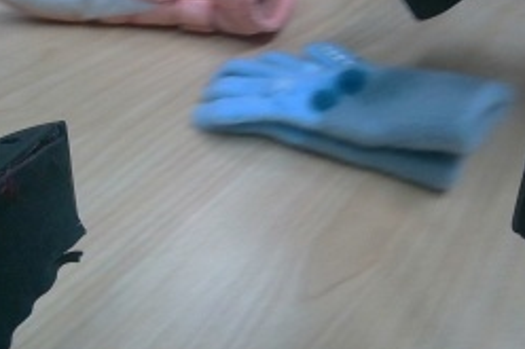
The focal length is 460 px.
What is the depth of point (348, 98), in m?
0.213
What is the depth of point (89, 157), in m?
0.206
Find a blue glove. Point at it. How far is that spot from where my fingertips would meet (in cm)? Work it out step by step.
Where the fingertips would meet: at (291, 157), depth: about 11.4 cm
Blue glove: at (354, 108), depth: about 20.6 cm
Ahead = object depth - fingertip depth = 20.6 - 11.4 = 9.2 cm
Right of the fingertips: about 3.6 cm
Down from the fingertips: about -1.6 cm
Distance = sqrt(ahead^2 + right^2 + down^2) = sqrt(9.2^2 + 3.6^2 + (-1.6)^2) = 10.0 cm
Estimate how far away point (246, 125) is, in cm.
21.8
